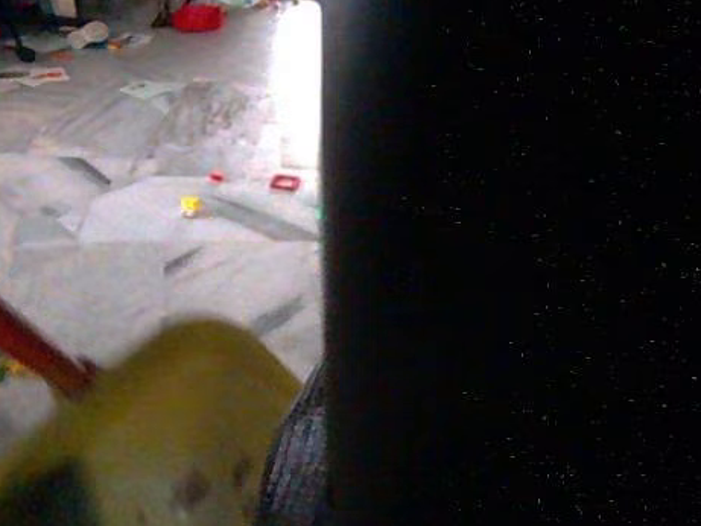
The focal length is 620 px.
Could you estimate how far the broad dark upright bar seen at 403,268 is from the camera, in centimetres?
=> 5.5
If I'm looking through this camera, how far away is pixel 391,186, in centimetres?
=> 5.3
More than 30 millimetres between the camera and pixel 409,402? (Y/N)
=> Y
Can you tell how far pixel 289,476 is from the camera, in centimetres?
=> 7.2
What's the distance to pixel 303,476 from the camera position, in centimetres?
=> 7.0
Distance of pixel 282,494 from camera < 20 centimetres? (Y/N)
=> Y
